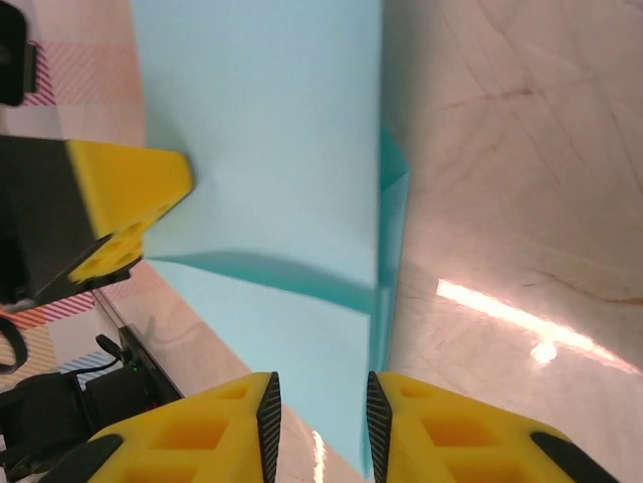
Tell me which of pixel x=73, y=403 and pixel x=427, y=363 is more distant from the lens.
The more distant is pixel x=73, y=403.
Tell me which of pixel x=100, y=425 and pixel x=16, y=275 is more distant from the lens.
The more distant is pixel x=100, y=425.
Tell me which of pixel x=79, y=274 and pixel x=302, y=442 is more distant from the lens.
The more distant is pixel x=302, y=442.
